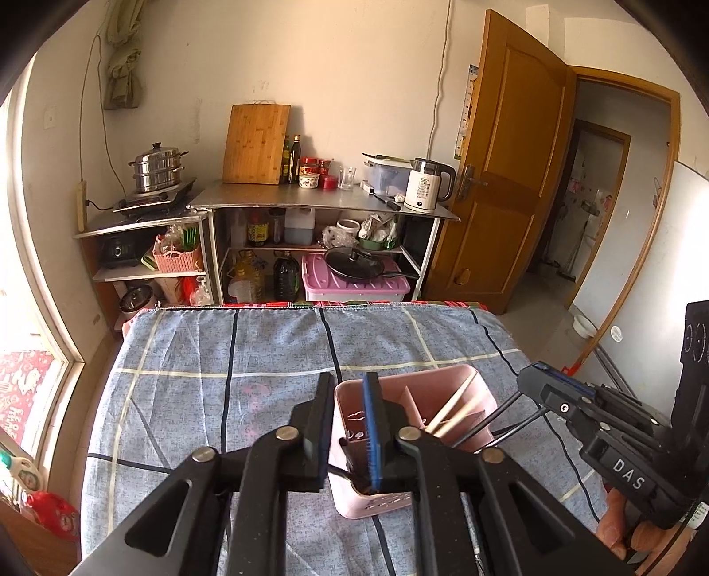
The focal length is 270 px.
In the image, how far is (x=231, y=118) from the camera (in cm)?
102.7

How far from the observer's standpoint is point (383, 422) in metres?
0.084

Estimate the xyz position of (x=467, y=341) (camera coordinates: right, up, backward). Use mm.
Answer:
(228, -61, -501)

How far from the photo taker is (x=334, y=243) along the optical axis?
1432 mm

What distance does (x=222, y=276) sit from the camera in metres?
1.201

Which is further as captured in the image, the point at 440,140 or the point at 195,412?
the point at 440,140

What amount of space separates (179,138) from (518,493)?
1.674 metres

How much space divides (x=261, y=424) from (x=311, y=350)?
0.491ft

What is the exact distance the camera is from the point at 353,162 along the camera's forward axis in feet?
4.419

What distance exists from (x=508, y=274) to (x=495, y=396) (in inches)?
61.04

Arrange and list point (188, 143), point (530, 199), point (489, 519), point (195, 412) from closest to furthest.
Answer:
point (489, 519) → point (195, 412) → point (188, 143) → point (530, 199)

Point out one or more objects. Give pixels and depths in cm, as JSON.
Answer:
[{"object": "blue-checked desk", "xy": [186, 354], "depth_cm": 37.6}, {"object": "pink basket", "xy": [443, 394], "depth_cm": 26.4}]

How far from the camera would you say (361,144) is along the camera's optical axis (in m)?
1.287

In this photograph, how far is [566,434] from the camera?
1.062 ft

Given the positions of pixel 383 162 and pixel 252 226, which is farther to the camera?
pixel 252 226

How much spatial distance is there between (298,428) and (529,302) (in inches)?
105.98

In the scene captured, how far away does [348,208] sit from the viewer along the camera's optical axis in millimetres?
1058

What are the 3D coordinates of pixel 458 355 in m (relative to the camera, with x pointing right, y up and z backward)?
(0.196, -0.082, -0.467)
